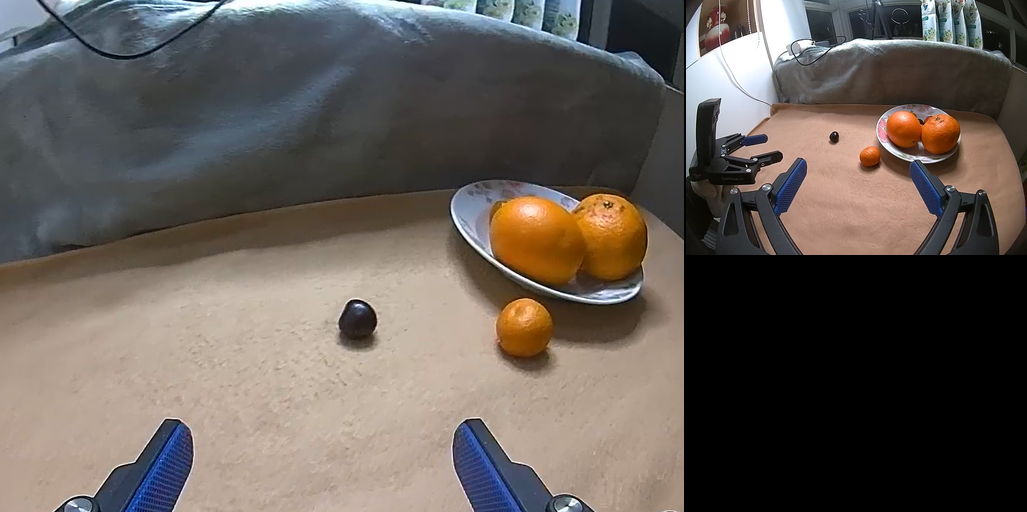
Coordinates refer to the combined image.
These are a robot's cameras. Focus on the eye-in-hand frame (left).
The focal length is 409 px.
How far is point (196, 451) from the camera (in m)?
0.19
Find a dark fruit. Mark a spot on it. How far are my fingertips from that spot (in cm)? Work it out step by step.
Where the fingertips would meet: pixel (322, 421), depth ≈ 13.1 cm
Dark fruit: pixel (357, 318), depth ≈ 24.2 cm
Ahead = object depth - fingertip depth = 24.2 - 13.1 = 11.1 cm
Right of the fingertips ≈ 2.0 cm
Down from the fingertips ≈ -3.3 cm
Total distance = √(ahead² + right² + down²) = √(11.1² + 2.0² + (-3.3)²) = 11.8 cm
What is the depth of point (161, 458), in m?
0.09
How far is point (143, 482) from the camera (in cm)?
8.3
